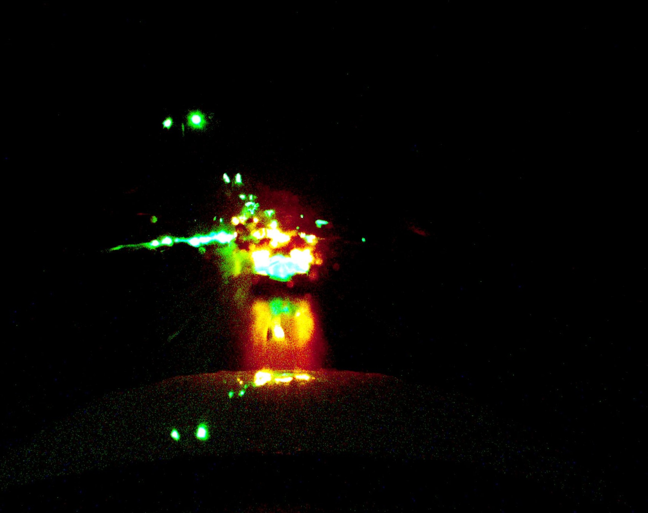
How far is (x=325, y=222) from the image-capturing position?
55106 millimetres

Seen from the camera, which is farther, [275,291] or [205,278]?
[205,278]

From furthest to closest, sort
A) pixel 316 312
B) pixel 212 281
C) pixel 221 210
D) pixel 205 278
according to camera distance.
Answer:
pixel 221 210
pixel 205 278
pixel 212 281
pixel 316 312

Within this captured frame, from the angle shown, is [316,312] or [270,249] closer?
[316,312]

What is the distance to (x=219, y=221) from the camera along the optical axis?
55.6m

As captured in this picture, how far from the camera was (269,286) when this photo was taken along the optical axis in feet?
32.7

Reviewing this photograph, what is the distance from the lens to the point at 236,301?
7.80 m

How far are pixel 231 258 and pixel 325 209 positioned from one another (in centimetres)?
1654

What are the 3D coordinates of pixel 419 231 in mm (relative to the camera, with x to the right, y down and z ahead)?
(6756, -1786, 26997)

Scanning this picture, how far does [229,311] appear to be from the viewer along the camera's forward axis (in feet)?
23.1

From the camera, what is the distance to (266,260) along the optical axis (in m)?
9.81

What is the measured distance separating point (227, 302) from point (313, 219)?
47.4 metres

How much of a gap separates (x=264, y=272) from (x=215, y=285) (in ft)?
5.20

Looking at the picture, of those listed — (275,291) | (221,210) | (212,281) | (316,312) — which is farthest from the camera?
(221,210)

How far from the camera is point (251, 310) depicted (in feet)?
22.8

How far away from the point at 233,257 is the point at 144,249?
39.2 meters

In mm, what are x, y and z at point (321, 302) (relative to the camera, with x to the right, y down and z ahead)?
(-70, 973, 7929)

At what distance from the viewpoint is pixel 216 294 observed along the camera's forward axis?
8.86 m

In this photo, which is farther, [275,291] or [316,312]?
[275,291]

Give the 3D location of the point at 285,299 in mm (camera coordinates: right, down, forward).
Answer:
(-870, 958, 8327)

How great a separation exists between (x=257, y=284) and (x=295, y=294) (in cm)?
119

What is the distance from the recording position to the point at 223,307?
7220 millimetres

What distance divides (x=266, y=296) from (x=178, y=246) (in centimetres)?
1676
